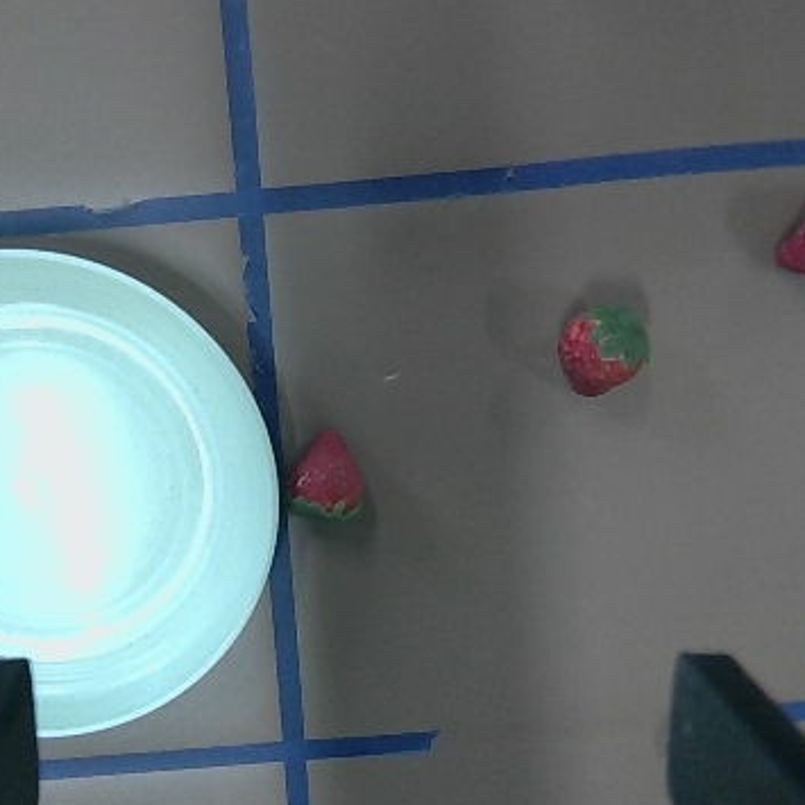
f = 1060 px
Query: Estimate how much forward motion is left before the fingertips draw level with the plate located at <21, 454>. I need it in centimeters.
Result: 26.5
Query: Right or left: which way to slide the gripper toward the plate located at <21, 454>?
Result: left
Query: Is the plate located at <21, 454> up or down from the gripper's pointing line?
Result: down
